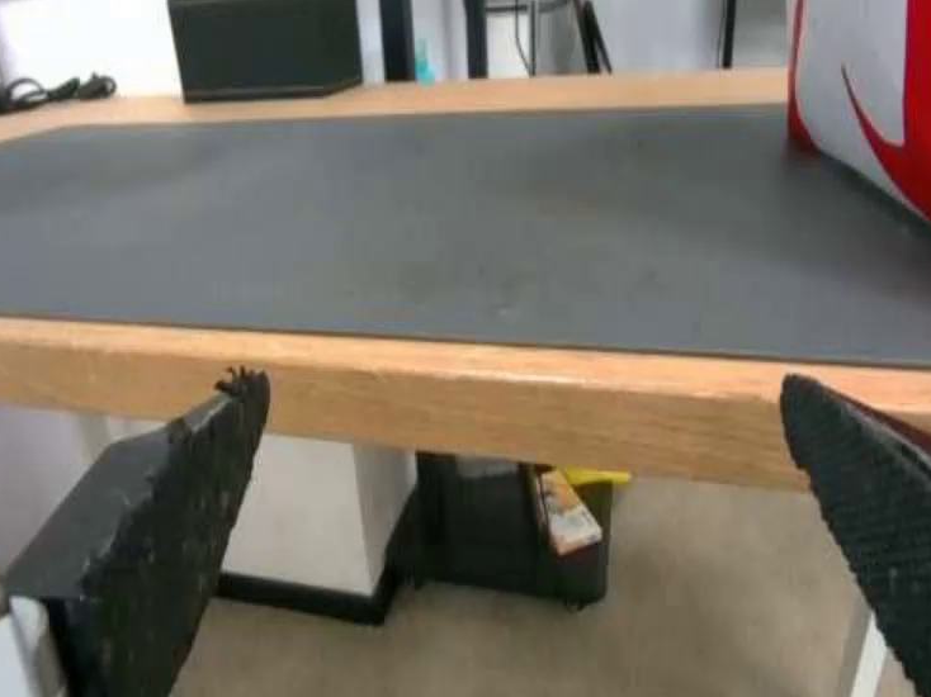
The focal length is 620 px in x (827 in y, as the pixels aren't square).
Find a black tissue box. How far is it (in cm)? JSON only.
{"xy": [261, 42], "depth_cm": 74.0}
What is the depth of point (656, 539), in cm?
132.4
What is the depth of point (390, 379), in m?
0.243
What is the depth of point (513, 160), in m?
0.432
